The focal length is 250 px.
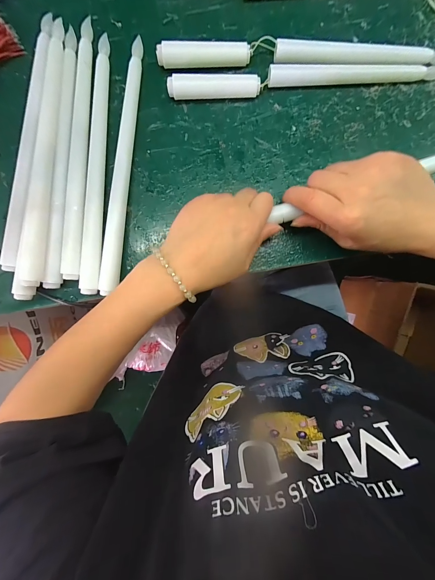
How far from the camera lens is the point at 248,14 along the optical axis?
0.817ft

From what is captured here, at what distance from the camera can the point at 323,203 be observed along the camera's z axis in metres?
0.206

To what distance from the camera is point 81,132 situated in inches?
9.81

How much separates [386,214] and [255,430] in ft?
0.678

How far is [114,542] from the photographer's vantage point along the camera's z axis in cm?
16.2

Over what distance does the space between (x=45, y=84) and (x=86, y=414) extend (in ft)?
1.022

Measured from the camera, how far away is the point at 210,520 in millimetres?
157

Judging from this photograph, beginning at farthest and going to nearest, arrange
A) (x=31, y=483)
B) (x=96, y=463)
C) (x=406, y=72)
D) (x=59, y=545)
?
(x=406, y=72) > (x=96, y=463) > (x=31, y=483) > (x=59, y=545)

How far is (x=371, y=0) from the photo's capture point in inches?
9.67

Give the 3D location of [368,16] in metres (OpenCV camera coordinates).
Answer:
(0.147, -0.267, 0.247)

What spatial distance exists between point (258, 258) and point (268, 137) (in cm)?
12.3

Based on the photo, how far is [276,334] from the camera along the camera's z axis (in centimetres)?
42.7

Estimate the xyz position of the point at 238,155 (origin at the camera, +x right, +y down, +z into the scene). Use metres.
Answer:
(0.022, -0.138, 0.261)

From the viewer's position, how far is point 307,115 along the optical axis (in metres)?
0.256

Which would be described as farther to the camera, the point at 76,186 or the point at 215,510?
the point at 76,186

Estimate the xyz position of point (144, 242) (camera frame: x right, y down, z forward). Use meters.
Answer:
(-0.079, -0.051, 0.271)

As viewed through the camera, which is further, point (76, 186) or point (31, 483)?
point (76, 186)

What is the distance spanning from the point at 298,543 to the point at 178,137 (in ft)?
1.091

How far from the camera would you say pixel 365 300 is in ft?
2.781

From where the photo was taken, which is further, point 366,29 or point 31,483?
point 366,29

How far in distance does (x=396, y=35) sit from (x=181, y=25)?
0.212 m

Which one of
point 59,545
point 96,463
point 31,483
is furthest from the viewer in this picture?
point 96,463

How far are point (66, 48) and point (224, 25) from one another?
155 mm
